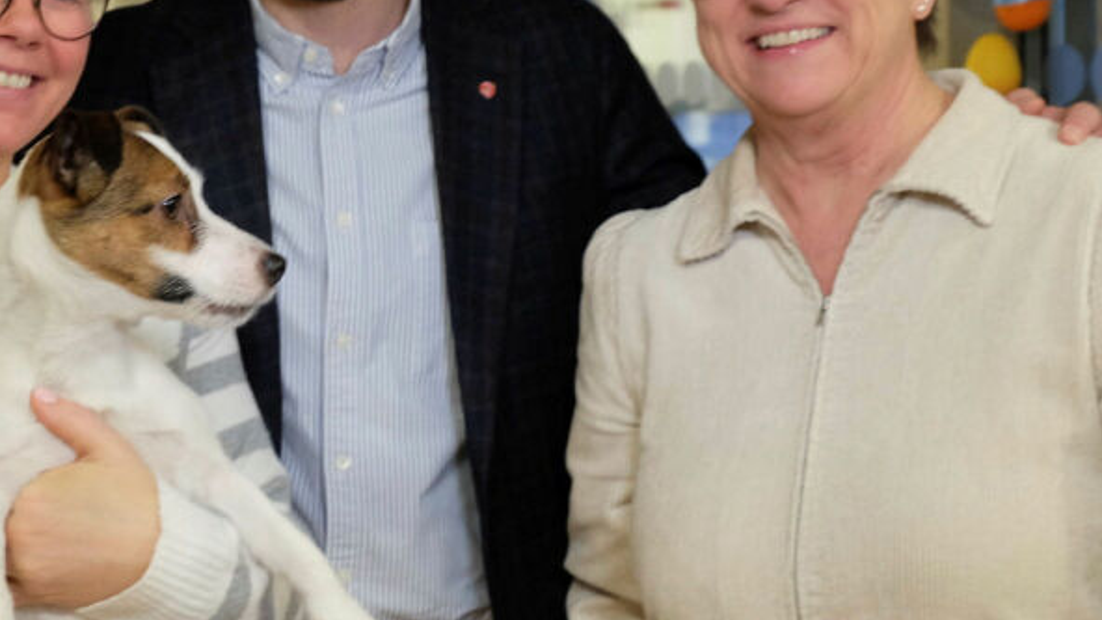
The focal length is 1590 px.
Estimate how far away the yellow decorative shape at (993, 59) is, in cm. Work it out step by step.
Opposite edges: (997, 31), (997, 92)
Actual span: about 9.6 cm
Apparent span = 92 - 31 = 61 px
Depth = focal length * actual span / apparent span = 1590 * 9.6 / 61 = 250.2 cm
